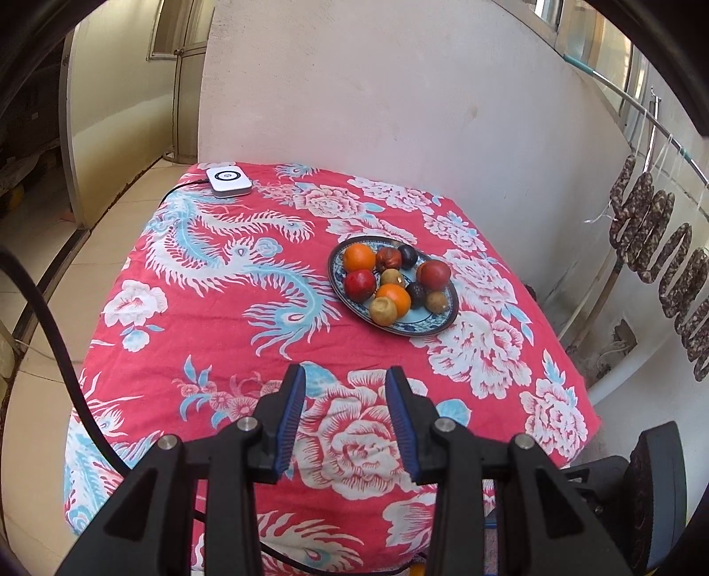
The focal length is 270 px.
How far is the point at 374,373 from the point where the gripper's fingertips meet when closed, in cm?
9.1

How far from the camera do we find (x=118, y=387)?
0.479ft

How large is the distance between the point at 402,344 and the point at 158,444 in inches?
8.37

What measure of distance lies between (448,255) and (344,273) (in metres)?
0.19

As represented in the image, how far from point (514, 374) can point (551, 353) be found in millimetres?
112

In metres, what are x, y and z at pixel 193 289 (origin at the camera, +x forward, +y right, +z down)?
(0.228, -0.140, -0.013)

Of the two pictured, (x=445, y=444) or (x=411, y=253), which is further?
(x=411, y=253)

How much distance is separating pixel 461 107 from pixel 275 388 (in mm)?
583

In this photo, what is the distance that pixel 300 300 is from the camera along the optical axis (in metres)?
0.25

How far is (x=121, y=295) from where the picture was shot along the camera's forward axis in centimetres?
19.8

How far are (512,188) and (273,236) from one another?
623mm

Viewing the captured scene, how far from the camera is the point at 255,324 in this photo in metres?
0.22

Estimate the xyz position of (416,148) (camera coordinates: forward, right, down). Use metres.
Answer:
(0.471, 0.151, -0.313)

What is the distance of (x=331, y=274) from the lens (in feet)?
0.85

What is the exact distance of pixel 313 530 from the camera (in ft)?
0.40

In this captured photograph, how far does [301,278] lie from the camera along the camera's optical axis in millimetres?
269

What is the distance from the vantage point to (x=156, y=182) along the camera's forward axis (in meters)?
1.46

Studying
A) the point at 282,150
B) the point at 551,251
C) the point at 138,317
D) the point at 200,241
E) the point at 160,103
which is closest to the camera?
the point at 138,317

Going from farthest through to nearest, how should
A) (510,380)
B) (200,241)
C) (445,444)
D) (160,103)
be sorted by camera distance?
(160,103), (200,241), (510,380), (445,444)

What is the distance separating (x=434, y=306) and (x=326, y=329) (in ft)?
0.37

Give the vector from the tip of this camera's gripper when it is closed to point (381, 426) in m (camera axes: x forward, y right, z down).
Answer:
(0.053, 0.029, 0.056)

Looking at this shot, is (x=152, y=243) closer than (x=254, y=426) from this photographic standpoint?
No

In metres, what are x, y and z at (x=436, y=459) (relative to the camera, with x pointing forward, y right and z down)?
(0.066, 0.028, 0.046)

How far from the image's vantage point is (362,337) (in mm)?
238

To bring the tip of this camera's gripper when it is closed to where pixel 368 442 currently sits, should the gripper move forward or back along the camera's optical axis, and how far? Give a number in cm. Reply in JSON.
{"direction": "forward", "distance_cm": 4.4}

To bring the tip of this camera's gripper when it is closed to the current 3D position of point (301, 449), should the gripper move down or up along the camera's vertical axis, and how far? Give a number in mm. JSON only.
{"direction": "down", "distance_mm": 63}
